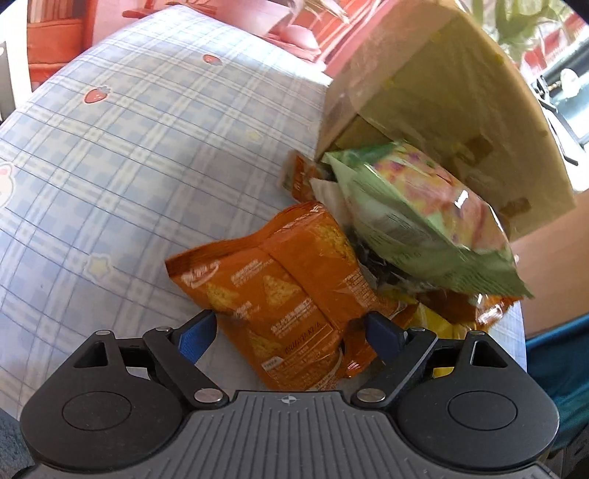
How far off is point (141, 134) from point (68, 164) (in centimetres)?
7.0

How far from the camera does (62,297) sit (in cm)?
12.9

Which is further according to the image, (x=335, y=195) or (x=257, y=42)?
(x=257, y=42)

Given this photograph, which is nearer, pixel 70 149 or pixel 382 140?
pixel 70 149

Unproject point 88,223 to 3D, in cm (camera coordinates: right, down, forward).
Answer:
(-14.0, -1.8, 15.5)

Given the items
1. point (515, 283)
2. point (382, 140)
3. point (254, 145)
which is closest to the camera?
point (515, 283)

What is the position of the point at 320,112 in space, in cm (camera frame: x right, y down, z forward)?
(4.1, -18.2, 33.4)

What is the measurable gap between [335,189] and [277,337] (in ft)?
0.49

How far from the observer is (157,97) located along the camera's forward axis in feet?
0.72

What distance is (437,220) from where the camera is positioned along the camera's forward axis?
13.2 cm

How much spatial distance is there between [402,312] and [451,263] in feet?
0.25

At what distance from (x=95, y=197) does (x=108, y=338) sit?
0.13m

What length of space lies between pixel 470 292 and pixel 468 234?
53 mm

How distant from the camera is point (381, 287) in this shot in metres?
0.21

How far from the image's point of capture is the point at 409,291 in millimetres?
208

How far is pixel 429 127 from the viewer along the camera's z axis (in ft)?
0.67

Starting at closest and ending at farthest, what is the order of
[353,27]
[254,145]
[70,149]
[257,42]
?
[70,149]
[254,145]
[257,42]
[353,27]

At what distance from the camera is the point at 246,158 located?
242 millimetres

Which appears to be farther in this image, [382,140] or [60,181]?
[382,140]

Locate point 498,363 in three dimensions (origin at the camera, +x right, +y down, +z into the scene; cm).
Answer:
(6.9, 3.8, 6.6)

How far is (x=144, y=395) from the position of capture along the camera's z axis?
5.5cm

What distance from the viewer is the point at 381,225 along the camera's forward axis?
144mm

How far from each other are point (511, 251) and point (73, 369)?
0.767ft
